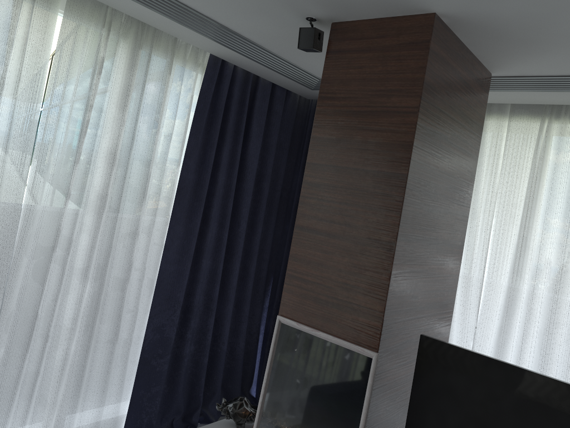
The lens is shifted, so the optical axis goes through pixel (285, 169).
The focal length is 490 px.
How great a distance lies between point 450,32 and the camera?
2.08 metres

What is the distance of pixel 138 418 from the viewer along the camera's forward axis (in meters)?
3.13

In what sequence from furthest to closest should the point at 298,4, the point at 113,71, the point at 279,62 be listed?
the point at 279,62, the point at 113,71, the point at 298,4

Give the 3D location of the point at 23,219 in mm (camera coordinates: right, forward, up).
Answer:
(-1299, 2444, -247)

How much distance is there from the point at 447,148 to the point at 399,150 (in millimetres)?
371

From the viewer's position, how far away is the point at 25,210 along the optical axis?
8.03 ft

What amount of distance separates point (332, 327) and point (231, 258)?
168cm

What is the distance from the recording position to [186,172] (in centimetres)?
319

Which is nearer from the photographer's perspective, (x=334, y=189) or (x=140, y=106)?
(x=334, y=189)

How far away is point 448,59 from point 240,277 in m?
2.34

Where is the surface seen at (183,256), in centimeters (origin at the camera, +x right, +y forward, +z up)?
(-67, 324, -57)

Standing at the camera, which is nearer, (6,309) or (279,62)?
(6,309)

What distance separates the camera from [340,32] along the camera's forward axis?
222 centimetres

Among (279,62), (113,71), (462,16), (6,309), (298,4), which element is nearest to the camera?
(462,16)

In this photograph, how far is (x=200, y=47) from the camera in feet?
10.1

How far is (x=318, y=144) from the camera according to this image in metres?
2.20

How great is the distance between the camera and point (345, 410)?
190cm

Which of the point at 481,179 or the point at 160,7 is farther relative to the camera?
the point at 481,179

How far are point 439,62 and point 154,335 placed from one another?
2.38 m

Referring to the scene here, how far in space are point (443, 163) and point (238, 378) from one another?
2487 mm

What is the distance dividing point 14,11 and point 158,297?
1.82m

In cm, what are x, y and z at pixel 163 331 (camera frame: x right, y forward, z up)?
(-78, 318, -104)

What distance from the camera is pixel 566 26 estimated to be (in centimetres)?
186
